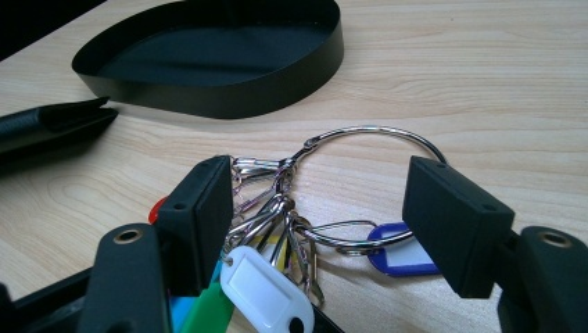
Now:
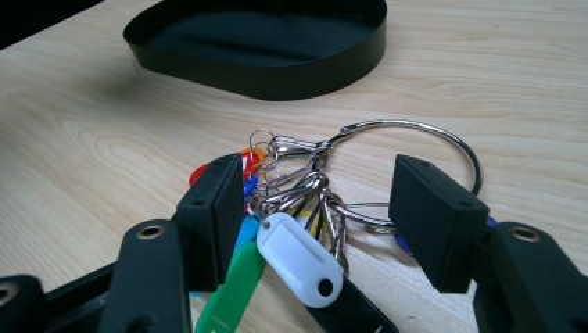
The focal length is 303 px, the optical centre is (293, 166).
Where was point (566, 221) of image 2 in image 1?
[541, 216]
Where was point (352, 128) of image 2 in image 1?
[316, 140]
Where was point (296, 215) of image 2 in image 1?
[263, 244]
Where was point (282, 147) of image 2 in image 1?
[244, 169]
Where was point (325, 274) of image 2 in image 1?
[294, 312]
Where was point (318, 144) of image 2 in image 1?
[281, 163]
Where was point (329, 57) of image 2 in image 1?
[285, 68]
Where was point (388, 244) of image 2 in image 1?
[363, 266]
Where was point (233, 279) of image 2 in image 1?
[196, 330]
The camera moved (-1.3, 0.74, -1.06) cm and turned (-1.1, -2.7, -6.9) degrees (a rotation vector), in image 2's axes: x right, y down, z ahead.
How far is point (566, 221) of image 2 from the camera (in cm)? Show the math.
Same point in image 1: (541, 216)
Lens distortion: small
Corrected for the turn = (541, 216) rotated by (1.1, 2.7, 6.9) degrees = (557, 243)
Parallax in y = 243 - 221 = 22 px
Pixels from centre = 243 - 166 = 77 px
Depth = (focal length * move down - pixels from centre * move ahead) / parallax = (303 * 0.74 - 77 * (-1.06)) / 22 = (224.22 - (-81.62)) / 22 = 305.84 / 22 = 13.9 cm
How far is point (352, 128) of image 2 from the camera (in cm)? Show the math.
Same point in image 1: (316, 140)
Lens distortion: small
Corrected for the turn = (316, 140) rotated by (1.1, 2.7, 6.9) degrees = (334, 138)
Parallax in x = 334 - 352 = -18 px
Pixels from centre = 334 - 293 = 41 px
Depth = (focal length * move right - pixels from centre * move ahead) / parallax = (303 * (-1.3) - 41 * (-1.06)) / (-18) = (-393.9 - (-43.46)) / (-18) = -350.44 / (-18) = 19.5 cm
